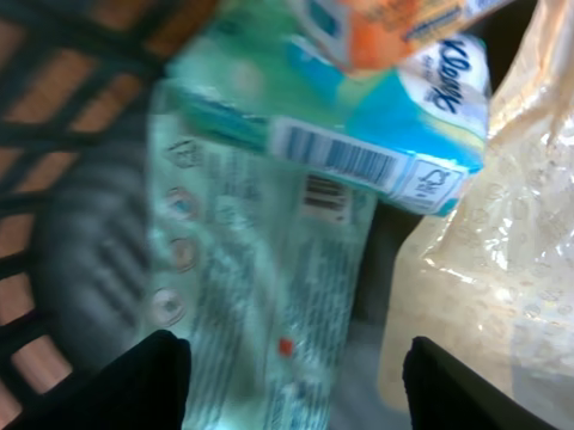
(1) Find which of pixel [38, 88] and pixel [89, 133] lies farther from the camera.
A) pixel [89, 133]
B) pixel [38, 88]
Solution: A) pixel [89, 133]
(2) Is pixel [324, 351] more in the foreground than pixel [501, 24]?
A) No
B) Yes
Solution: A) No
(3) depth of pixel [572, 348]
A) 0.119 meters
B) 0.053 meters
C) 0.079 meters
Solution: A) 0.119 meters
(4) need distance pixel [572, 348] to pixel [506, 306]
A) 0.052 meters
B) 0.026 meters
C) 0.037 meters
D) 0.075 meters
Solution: B) 0.026 meters
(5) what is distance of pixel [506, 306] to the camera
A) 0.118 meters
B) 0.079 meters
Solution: A) 0.118 meters
